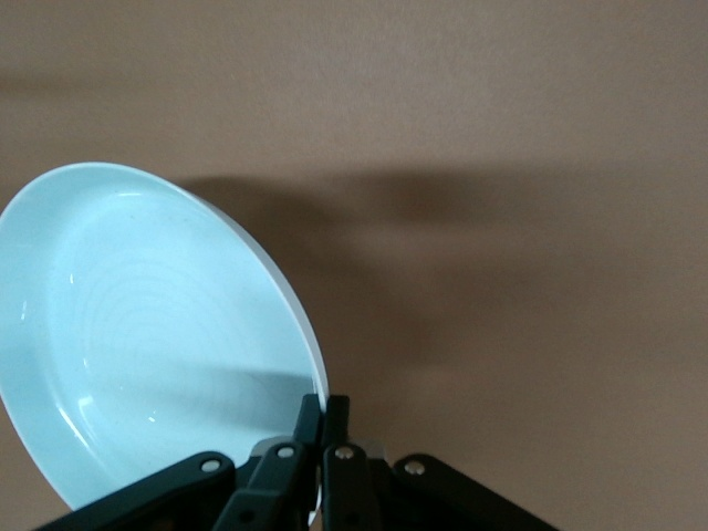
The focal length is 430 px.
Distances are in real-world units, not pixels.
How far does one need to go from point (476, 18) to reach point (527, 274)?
134 mm

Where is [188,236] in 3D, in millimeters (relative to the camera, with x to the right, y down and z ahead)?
(-68, -13, 173)

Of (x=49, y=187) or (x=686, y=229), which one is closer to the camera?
(x=49, y=187)

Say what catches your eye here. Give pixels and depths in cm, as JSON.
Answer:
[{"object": "plate", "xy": [144, 344], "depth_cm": 19.4}]

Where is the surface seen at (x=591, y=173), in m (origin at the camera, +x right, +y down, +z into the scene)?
(0.121, -0.049, 0.219)

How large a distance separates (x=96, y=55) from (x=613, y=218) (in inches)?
11.42

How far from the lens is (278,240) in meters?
0.25

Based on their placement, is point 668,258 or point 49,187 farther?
point 668,258

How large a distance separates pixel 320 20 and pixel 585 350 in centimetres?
23.2

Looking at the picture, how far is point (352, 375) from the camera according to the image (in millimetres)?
269

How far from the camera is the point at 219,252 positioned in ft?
0.56

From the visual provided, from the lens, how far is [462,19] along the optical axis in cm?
20.5

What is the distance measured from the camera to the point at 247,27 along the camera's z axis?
0.22 meters

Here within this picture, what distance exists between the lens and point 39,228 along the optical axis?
0.18 meters

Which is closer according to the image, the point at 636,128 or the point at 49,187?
the point at 49,187

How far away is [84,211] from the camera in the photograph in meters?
0.18

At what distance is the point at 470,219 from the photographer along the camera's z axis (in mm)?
233

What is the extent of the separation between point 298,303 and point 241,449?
0.266 ft
